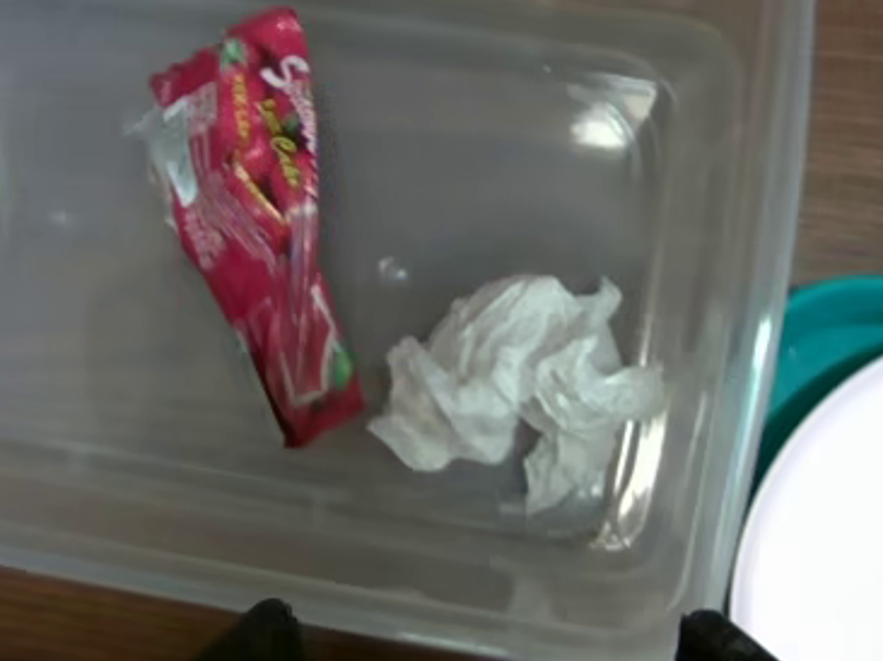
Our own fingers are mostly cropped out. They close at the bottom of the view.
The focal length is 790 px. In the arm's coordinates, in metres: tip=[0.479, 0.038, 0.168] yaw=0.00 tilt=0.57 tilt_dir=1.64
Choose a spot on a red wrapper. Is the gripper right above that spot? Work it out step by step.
Red wrapper: at (235, 131)
Spot straight below the gripper: (510, 524)
Gap right in the image ≈ -0.085 m
Gap up in the image ≈ 0.120 m
Image right, in the arm's axes = (cos(yaw), sin(yaw)) = (cos(0.00), sin(0.00)) = (1.000, 0.000)
Image up, in the arm's axes = (-sin(yaw), cos(yaw)) = (0.000, 1.000)
Move = gap right × image right + gap up × image up = -0.085 × (1.000, 0.000) + 0.120 × (0.000, 1.000) = (-0.085, 0.120) m
New position = tip + move = (0.479, 0.038) + (-0.085, 0.120) = (0.394, 0.158) m
Length of the move = √((-0.085)² + 0.120²) = 0.147 m
Lined up (within 0.02 m)? 0.147 ≥ 0.02, so no
